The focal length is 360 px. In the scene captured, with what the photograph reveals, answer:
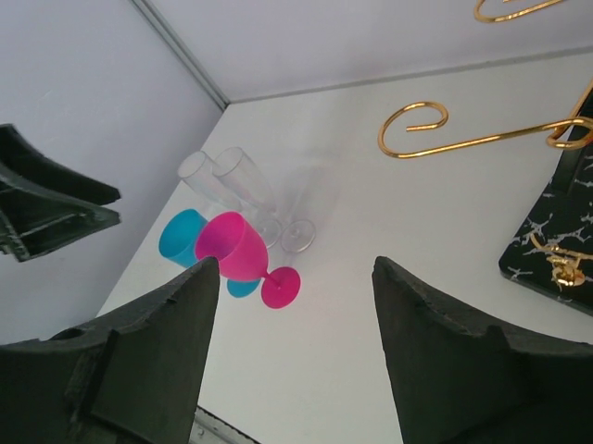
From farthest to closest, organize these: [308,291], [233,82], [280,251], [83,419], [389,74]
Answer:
[233,82], [389,74], [280,251], [308,291], [83,419]

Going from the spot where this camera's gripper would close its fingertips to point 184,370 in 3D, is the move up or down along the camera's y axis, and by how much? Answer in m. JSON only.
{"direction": "down", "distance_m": 0.026}

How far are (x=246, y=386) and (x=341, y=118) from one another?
0.549m

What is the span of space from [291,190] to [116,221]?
41.6 centimetres

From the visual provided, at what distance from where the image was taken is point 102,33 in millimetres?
814

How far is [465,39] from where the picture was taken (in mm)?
661

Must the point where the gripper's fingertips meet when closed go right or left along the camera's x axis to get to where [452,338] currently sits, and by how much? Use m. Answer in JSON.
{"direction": "right", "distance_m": 0.034}

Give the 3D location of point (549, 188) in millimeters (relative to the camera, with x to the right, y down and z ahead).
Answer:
(323, -43, 462)

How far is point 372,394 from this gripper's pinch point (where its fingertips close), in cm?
36.7

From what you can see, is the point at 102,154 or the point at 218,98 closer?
the point at 102,154

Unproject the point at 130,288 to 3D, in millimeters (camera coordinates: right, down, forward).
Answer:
(-377, 148, 801)

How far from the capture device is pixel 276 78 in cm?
93.6

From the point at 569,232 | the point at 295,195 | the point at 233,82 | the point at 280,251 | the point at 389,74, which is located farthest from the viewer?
the point at 233,82

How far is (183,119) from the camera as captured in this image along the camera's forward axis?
1011 mm

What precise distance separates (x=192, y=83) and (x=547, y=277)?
3.154 ft

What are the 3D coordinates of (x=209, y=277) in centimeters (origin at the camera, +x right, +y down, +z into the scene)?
(-3.3, 2.0, 13.2)

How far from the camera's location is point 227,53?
92.1 centimetres

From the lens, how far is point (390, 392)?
437 millimetres

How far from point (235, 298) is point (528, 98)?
58.8 cm

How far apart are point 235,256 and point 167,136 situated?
2.111 feet

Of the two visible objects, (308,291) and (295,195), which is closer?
(308,291)

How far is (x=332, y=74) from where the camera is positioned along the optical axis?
2.803 feet

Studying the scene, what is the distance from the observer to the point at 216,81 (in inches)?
40.84

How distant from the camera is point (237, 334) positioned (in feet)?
1.944

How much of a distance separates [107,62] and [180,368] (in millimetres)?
933

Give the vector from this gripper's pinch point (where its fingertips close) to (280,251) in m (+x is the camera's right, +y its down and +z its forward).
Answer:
(-0.032, 0.035, 0.498)

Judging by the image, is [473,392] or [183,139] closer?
[473,392]
